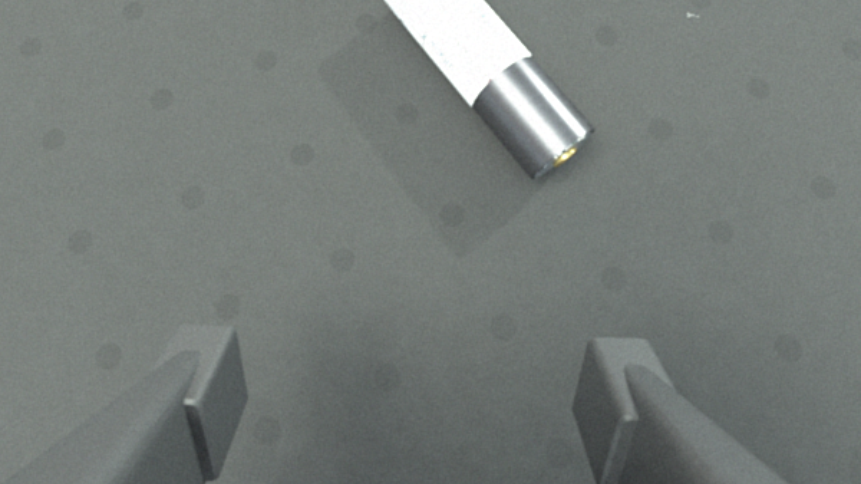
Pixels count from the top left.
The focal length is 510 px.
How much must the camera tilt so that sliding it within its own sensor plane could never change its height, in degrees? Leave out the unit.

10

